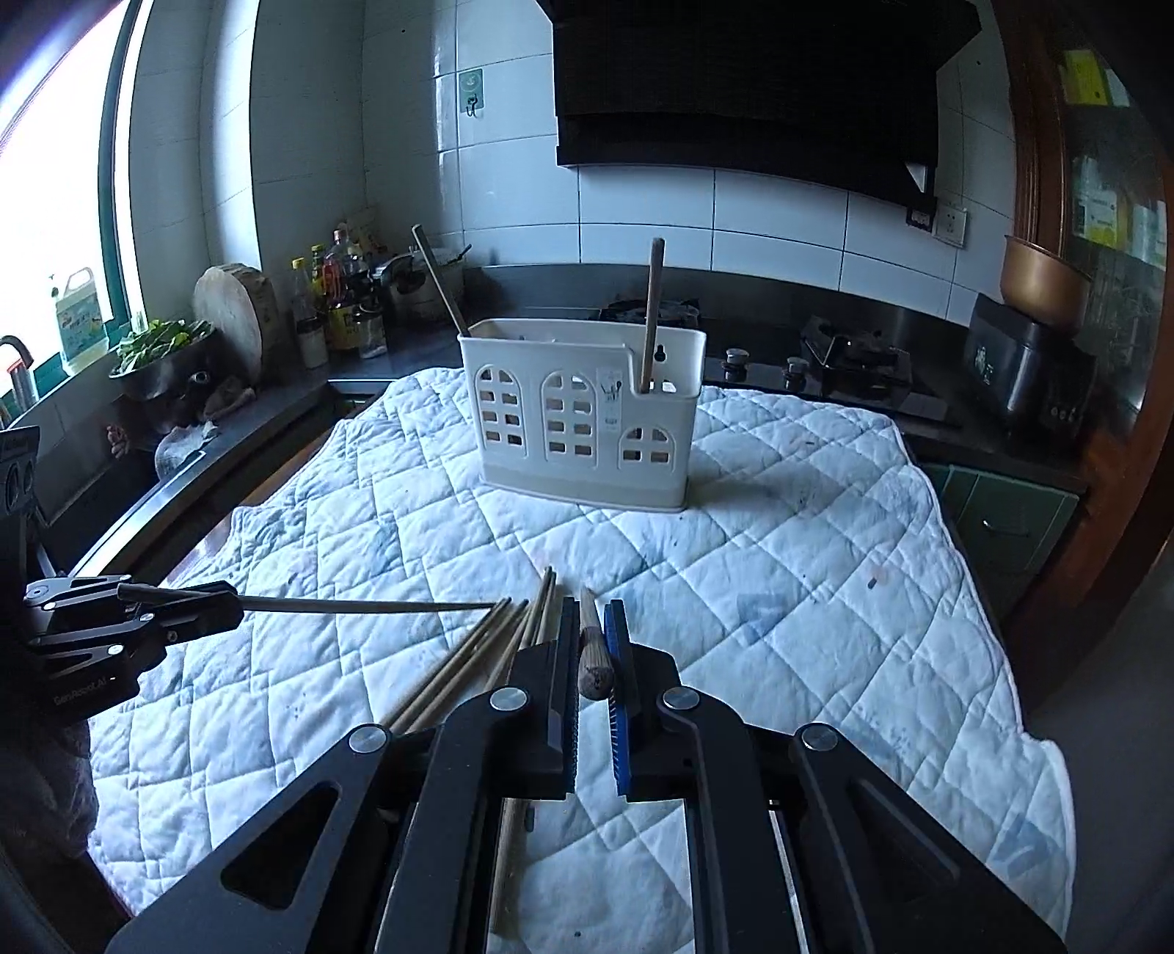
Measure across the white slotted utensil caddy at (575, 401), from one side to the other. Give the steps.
True size ≈ 15.6 cm
Edges: (567, 500), (583, 320)
Size in pixels = √((583 - 567)² + (500 - 320)²) = 181 px
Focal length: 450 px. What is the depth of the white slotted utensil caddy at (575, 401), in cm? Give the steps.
Depth = focal length × true size / size in pixels = 450 × 15.6 / 181 = 38.8 cm
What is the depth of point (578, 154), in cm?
81.4
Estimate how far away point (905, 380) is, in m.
0.69
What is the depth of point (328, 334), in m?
0.85
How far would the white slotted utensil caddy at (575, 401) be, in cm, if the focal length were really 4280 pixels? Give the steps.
Depth = focal length × true size / size in pixels = 4280 × 15.6 / 181 = 368.9 cm
